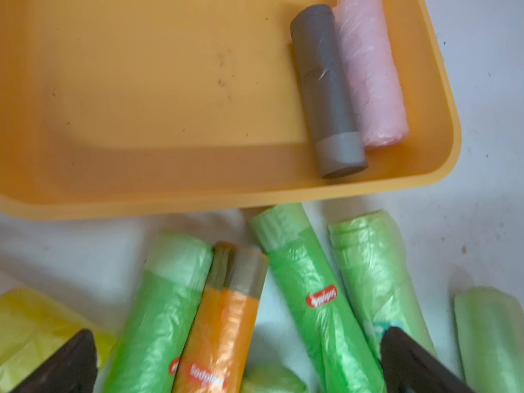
range to the pink roll at 373,68: 26.8 centimetres
distance between the grey roll at 325,87 and the orange-yellow storage box at 133,87: 16.9 centimetres
the grey roll at 325,87 span: 15.1 centimetres
the grey roll at 325,87 - width: 4.0 centimetres
